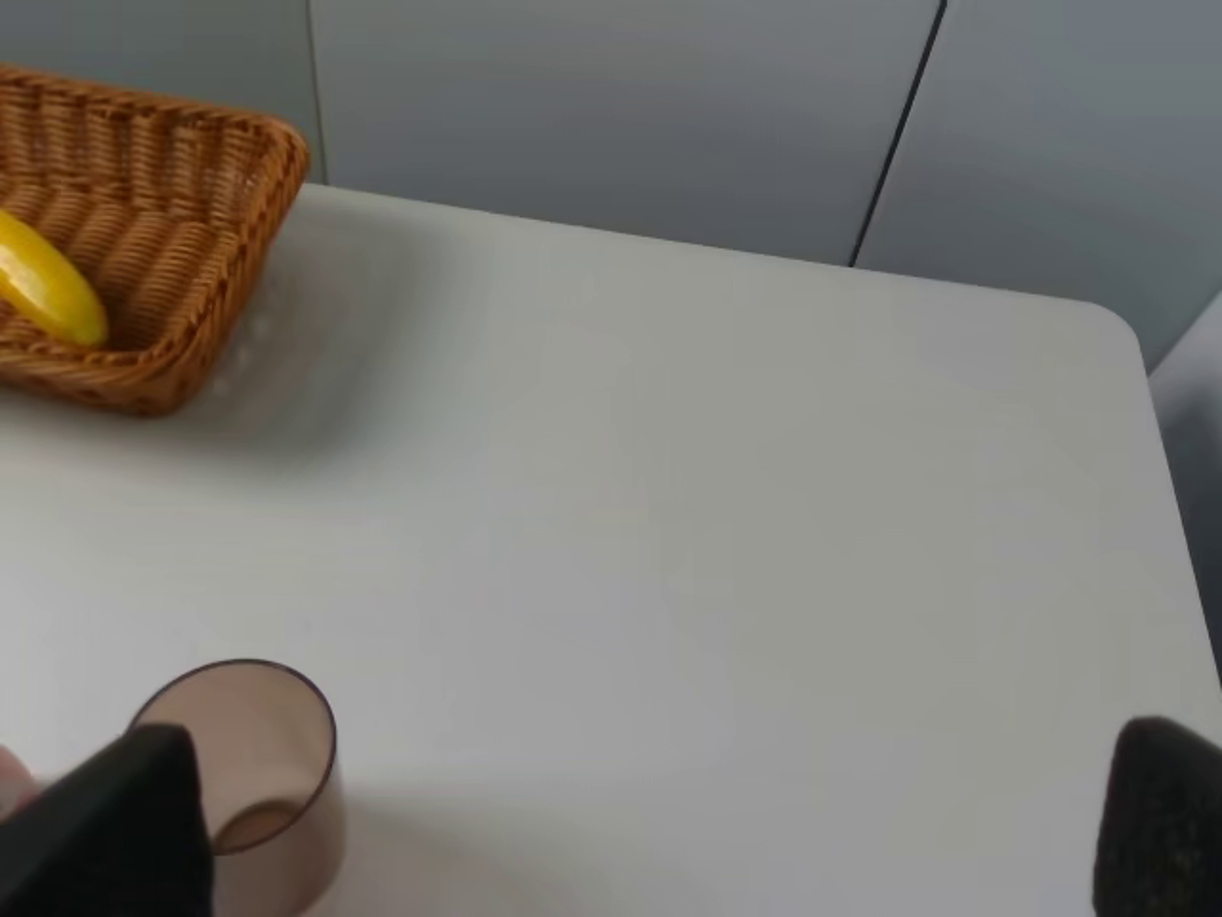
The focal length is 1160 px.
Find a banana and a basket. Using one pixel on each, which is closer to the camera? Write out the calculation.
Banana: pixel (44, 287), depth ≈ 55.5 cm
Basket: pixel (163, 195), depth ≈ 64.4 cm
Compare the depths: 55.5 < 64.4
Closer: banana
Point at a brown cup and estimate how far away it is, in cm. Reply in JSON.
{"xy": [256, 717], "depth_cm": 42.6}
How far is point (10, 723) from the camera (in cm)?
47.4
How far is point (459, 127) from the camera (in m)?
0.779
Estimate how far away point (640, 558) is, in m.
0.556
